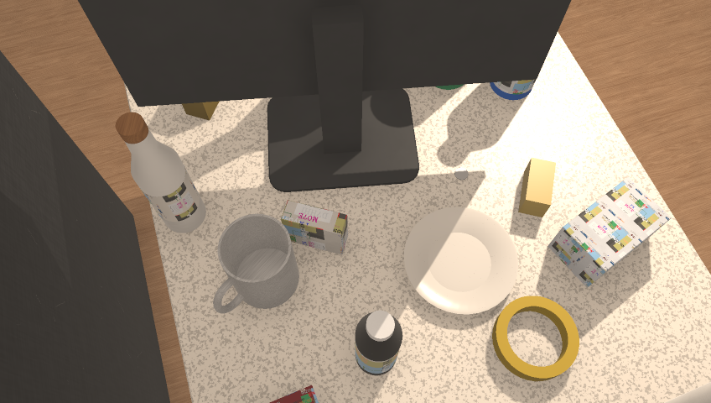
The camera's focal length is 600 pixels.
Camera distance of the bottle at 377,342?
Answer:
about 0.639 m
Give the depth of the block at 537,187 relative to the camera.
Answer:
about 0.821 m
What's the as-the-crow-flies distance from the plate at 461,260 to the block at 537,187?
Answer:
about 0.145 m
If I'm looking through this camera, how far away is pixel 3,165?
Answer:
about 0.826 m
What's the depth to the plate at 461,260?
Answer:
about 0.814 m
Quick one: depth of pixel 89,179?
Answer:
about 1.221 m
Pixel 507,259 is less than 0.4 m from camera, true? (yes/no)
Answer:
no
